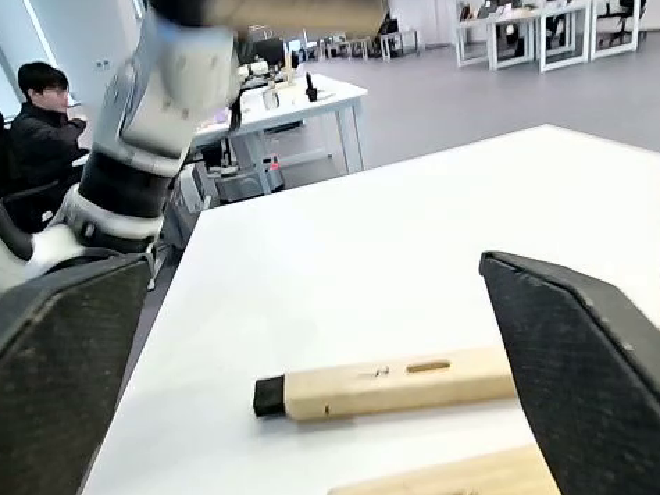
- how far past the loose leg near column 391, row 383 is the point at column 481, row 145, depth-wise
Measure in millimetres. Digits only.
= 524
